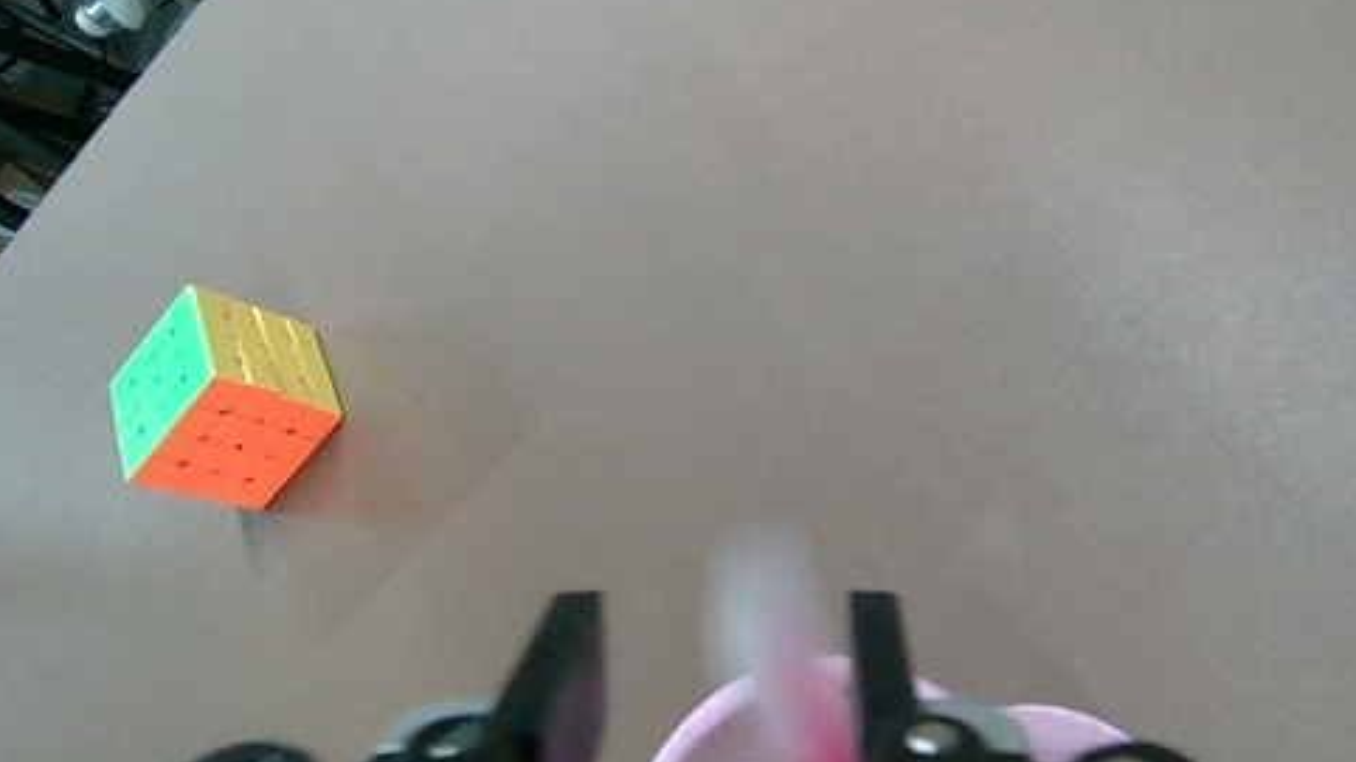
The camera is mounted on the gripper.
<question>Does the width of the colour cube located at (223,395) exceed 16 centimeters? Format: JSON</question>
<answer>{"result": false}</answer>
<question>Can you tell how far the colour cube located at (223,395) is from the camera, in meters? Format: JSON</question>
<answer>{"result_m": 0.415}</answer>
